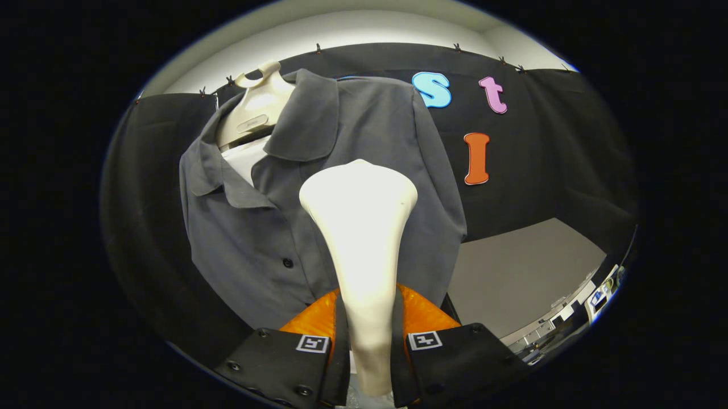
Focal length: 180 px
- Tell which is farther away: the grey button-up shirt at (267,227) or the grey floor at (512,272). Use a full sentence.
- Between the grey button-up shirt at (267,227) and the grey floor at (512,272), the object deeper in the scene is the grey floor.
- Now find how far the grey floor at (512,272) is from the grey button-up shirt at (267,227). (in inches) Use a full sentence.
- The segment joining the grey button-up shirt at (267,227) and the grey floor at (512,272) has a length of 19.3 in.
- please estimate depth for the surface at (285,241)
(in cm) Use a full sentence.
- The distance between the lens and the surface at (285,241) is 21.3 cm.
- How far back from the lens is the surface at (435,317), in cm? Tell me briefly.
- The surface at (435,317) sits 8.2 cm from the camera.
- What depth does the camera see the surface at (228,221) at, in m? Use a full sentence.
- In camera coordinates, the surface at (228,221) has a depth of 0.197 m.
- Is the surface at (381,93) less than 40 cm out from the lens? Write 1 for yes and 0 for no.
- 1
